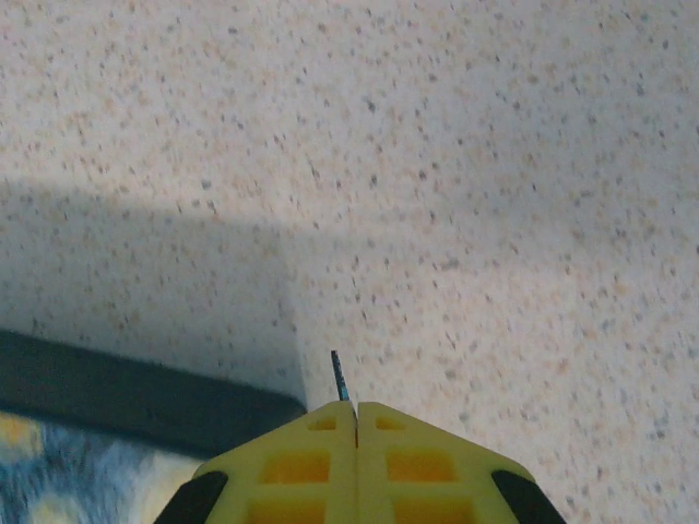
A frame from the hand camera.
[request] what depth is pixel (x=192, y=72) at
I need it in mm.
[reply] 188 mm
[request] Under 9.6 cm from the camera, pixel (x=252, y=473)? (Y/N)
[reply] Y
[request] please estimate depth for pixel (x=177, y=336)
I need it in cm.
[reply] 18.1 cm
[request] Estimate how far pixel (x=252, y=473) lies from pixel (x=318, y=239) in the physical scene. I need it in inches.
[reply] 4.8 in
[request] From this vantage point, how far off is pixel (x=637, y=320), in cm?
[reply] 16.6 cm
